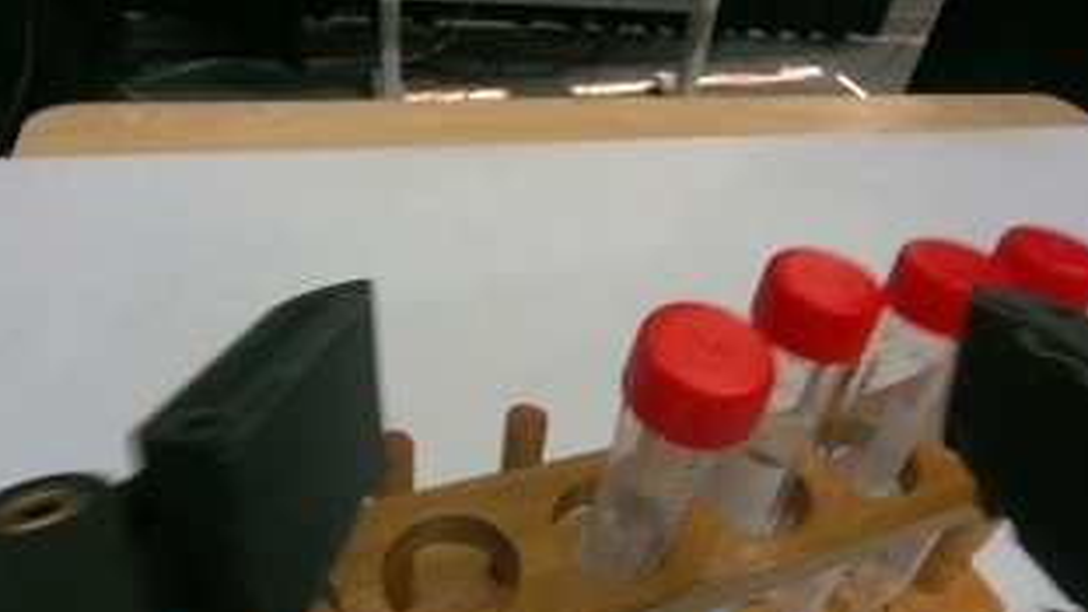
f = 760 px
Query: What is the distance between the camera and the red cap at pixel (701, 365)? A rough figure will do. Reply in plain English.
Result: About 9 centimetres from the camera.
